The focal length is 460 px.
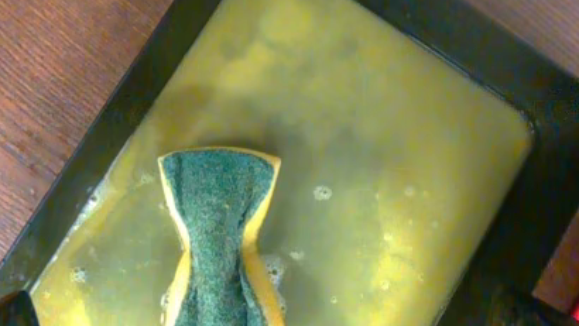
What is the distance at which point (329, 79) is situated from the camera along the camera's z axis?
0.226 metres

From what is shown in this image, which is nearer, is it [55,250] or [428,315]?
[55,250]

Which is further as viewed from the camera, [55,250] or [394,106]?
[394,106]

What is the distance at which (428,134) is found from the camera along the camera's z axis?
23.4cm

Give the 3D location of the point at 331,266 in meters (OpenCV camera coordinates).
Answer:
(0.020, 0.050, 0.224)

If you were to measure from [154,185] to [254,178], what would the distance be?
53 millimetres

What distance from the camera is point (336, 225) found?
0.739ft

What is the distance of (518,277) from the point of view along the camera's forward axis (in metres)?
0.207

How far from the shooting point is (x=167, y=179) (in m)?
0.186

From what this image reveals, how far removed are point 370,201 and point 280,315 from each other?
2.77 inches

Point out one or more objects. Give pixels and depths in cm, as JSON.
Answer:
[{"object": "smaller black rectangular tray", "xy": [548, 109], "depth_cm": 22.8}, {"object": "green-and-yellow scouring sponge", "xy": [221, 256], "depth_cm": 18.5}]

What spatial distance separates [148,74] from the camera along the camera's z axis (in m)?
0.196

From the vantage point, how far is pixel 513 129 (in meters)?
0.242

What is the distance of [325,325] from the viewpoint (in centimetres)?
22.3

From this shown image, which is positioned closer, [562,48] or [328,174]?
[328,174]

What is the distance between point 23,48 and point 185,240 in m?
0.118

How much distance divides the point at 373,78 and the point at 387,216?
69 mm

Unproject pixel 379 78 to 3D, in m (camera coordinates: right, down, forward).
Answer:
(0.044, -0.042, 0.230)
